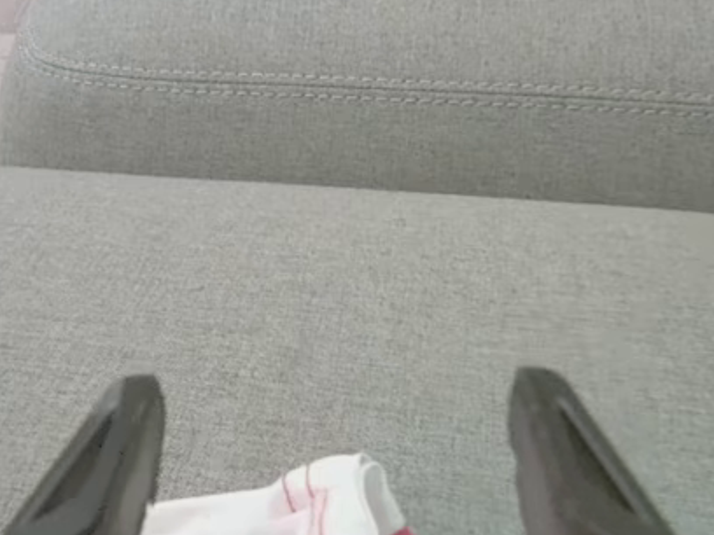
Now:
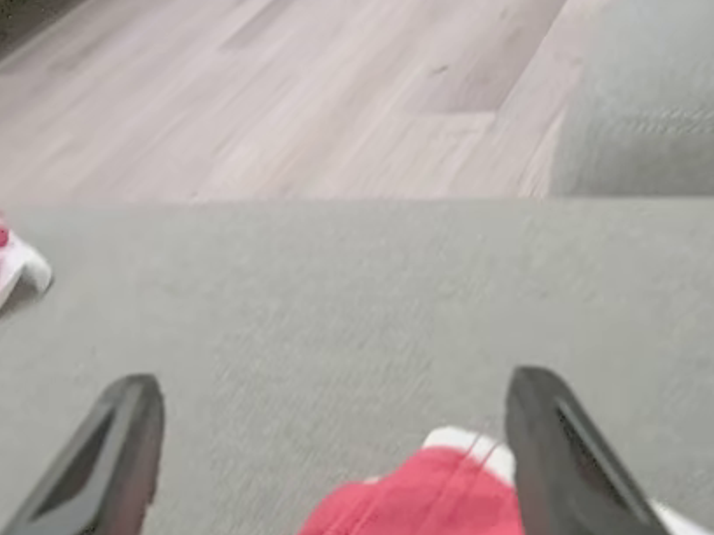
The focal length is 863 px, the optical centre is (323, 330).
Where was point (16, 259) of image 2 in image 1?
out of view
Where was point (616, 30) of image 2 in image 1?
out of view
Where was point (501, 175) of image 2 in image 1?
hidden
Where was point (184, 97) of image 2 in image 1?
out of view
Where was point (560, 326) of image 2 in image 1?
out of view
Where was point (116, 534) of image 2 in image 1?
on the gripper
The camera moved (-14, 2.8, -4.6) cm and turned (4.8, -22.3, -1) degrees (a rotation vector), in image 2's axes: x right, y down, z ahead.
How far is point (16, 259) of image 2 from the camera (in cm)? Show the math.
Match in image 1: out of view, so can't triangulate
Depth ~ 45.6 cm
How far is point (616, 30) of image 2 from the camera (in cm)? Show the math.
Match in image 1: out of view, so can't triangulate
Depth ~ 56.7 cm
